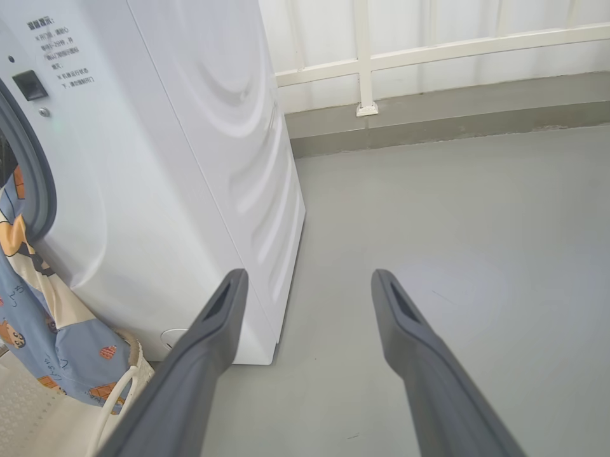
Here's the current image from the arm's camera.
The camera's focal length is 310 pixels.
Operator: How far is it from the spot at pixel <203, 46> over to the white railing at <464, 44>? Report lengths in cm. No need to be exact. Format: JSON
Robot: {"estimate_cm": 76}
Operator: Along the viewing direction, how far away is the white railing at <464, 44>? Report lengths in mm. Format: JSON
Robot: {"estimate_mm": 782}
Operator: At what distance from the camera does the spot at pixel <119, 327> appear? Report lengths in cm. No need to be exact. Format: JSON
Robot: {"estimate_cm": 45}
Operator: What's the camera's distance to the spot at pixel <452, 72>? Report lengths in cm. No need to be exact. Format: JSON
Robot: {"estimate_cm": 89}
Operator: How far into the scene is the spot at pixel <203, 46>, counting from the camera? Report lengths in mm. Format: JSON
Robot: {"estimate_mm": 304}
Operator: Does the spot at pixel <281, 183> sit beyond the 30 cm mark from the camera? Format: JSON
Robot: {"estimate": true}
